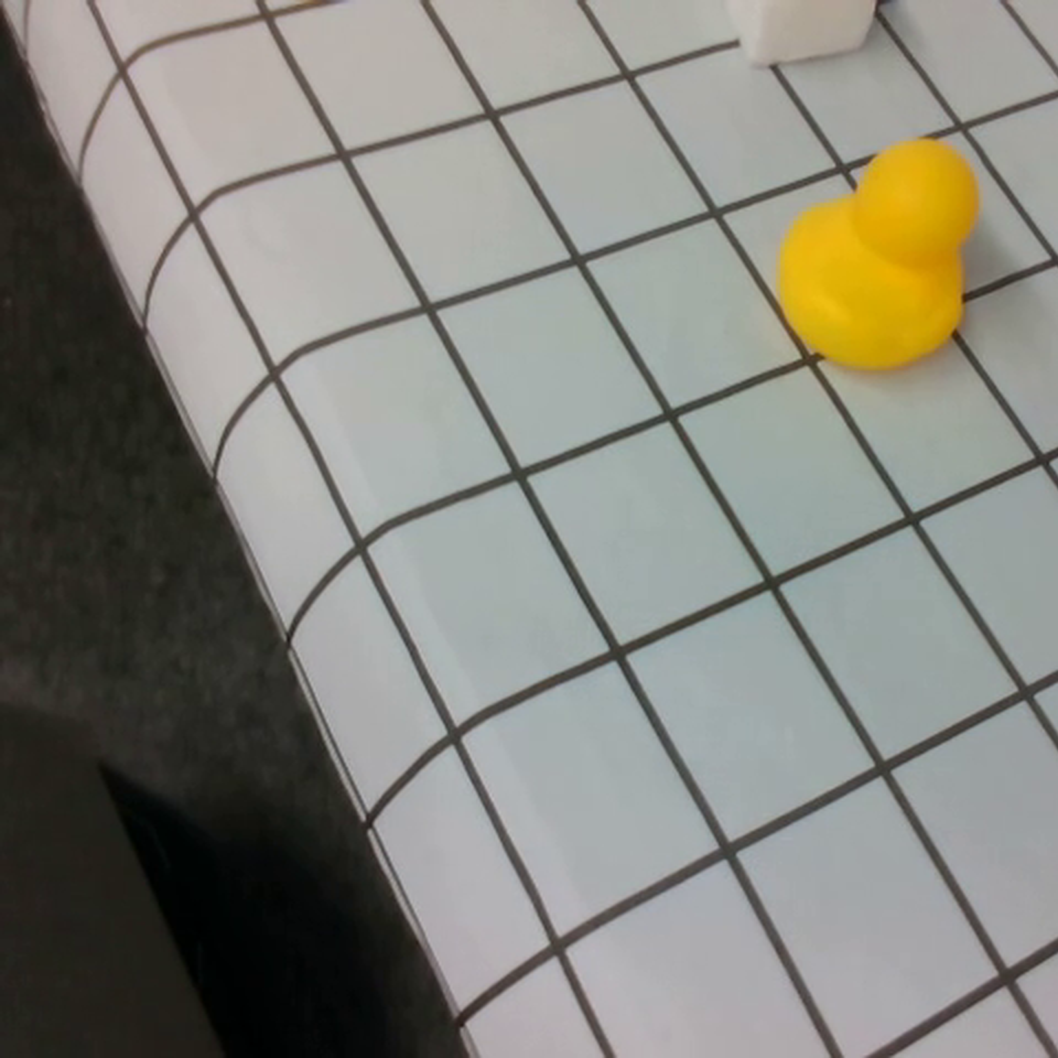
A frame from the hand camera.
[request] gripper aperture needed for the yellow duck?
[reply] 5 centimetres
